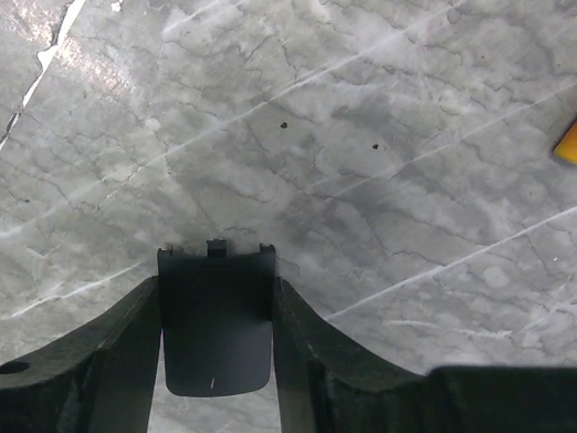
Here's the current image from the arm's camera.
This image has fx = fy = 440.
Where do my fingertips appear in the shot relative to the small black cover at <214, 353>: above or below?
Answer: above
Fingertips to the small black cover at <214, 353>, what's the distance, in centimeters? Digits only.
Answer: 2.3
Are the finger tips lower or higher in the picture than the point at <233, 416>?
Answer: higher
